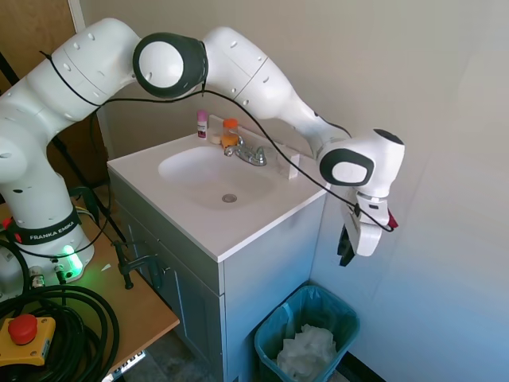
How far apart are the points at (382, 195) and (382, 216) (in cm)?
4.9
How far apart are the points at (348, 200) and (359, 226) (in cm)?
7.5
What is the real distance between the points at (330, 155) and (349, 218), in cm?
20.4
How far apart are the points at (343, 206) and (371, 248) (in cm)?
18.3
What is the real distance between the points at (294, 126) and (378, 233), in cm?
29.5
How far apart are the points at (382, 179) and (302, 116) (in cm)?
21.9
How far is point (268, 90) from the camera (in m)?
0.55
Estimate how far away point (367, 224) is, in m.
0.66
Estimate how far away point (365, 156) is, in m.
0.63
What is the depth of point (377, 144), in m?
0.63
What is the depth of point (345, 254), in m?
0.77
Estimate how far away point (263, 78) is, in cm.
54.3
